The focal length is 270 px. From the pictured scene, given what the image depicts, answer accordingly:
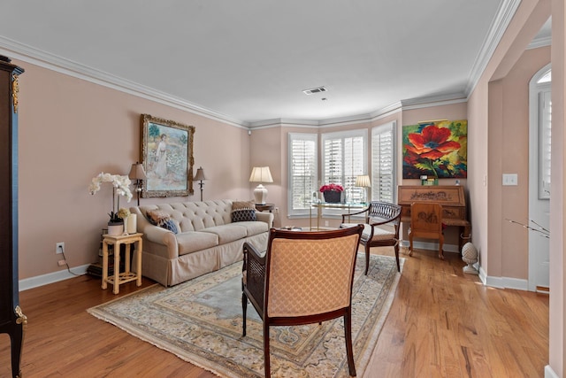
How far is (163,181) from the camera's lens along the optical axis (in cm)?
452

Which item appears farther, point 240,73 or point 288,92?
point 288,92

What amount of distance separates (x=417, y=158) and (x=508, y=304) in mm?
2751

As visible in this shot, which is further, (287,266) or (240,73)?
(240,73)

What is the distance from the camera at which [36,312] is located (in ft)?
8.14

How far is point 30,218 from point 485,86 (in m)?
5.48

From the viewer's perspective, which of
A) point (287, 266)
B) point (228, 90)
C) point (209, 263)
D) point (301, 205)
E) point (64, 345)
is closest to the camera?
point (287, 266)

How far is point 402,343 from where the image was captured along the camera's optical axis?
202 cm

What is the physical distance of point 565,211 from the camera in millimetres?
1414

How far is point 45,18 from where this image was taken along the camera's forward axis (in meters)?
2.43

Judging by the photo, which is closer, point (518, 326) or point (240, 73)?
point (518, 326)

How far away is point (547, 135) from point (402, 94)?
6.99ft

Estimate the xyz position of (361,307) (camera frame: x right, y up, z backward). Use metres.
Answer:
(0.76, -1.15, -2.60)

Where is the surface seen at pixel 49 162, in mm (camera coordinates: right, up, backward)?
(-2750, 313, -3172)

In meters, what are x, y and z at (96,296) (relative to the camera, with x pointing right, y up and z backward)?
(-1.98, -1.14, -2.85)

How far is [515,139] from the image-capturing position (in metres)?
3.00

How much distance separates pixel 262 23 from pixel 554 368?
127 inches

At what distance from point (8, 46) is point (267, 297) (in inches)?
146

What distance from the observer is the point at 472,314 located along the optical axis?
8.04ft

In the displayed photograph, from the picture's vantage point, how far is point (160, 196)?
4.47 metres

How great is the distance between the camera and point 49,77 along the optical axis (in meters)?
3.16

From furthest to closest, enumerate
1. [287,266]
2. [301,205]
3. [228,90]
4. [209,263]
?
1. [301,205]
2. [228,90]
3. [209,263]
4. [287,266]

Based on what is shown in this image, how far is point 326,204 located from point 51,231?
14.0ft
